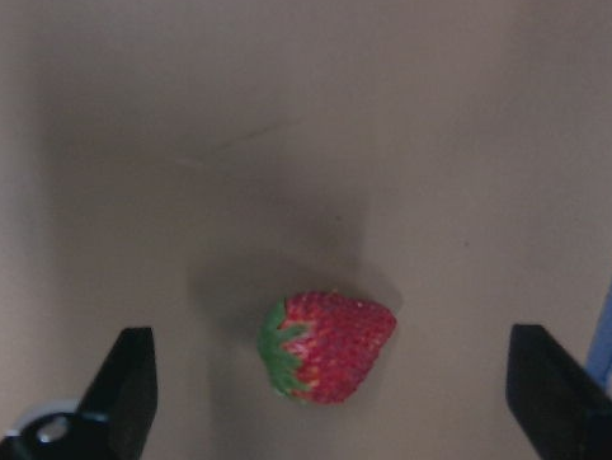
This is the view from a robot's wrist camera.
**If I'm looking through this camera, how far away is the surface at (412, 289)? Reply in plain English.**
The depth of the surface at (412, 289) is 17.7 cm.

**Out of the surface at (50, 369) and the surface at (10, 183), which one is the farther away? Reply in plain English.**
As for the surface at (50, 369) and the surface at (10, 183), the farther away is the surface at (50, 369).

**how far the surface at (74, 338) from the surface at (50, 369)
Reply in plain English.**
Taking depth into account, the surface at (74, 338) and the surface at (50, 369) are 1.5 cm apart.

**How far back from the lens is the surface at (405, 85)? Reply in plain English.**
The z-distance from the camera to the surface at (405, 85) is 15.2 cm.

**From this vantage point, how far off is the surface at (170, 315)? Reply in plain English.**
Relative to the camera, the surface at (170, 315) sits at a depth of 18.1 cm.

